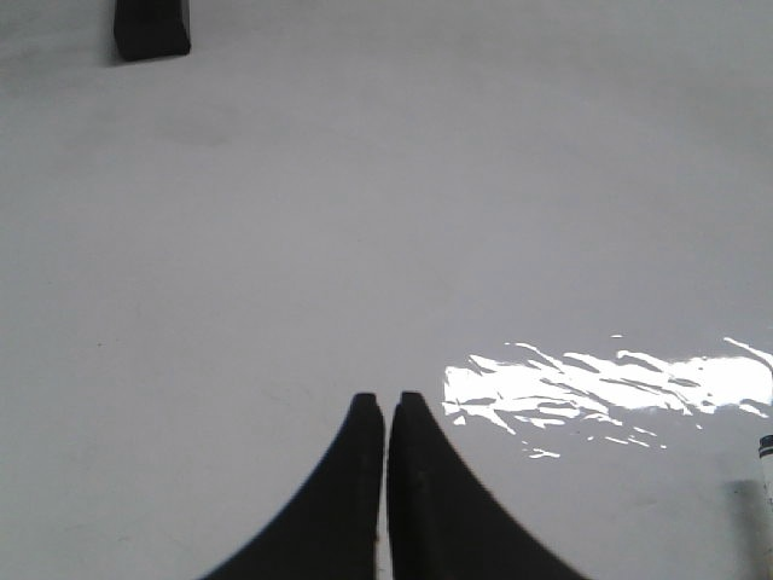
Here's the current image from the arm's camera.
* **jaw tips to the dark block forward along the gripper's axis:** 0.352 metres
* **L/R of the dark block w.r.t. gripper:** left
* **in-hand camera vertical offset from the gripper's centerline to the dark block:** up by 0.081 metres
